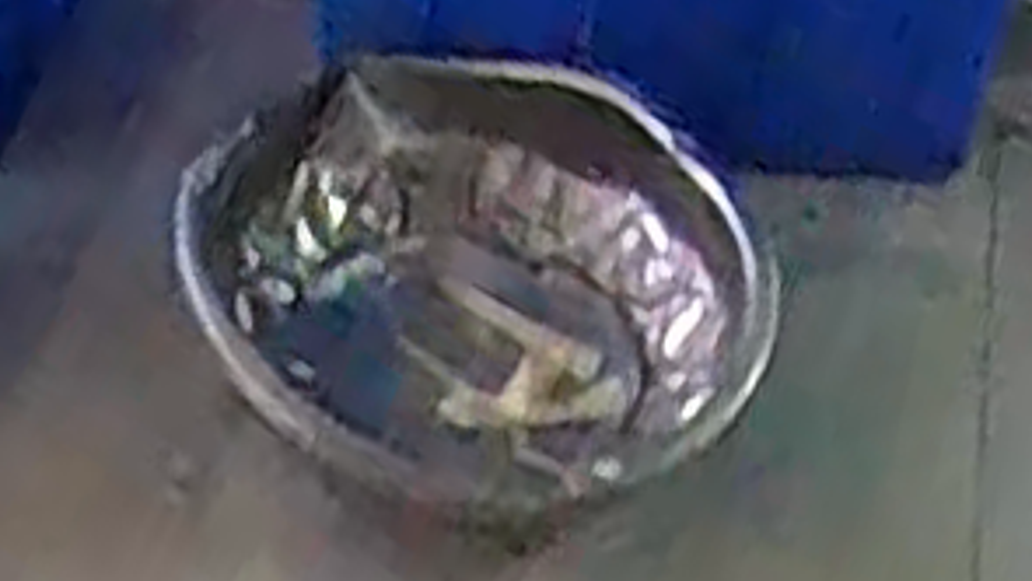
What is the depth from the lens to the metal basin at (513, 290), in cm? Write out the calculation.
Opposite edges: (177, 280), (781, 280)
Actual size across the view ≈ 41.8 cm
Apparent size = 781 - 177 = 604 px
Focal length ≈ 2160 px
Distance = focal length · actual size / apparent size = 2160 · 41.8 / 604 = 149.5 cm
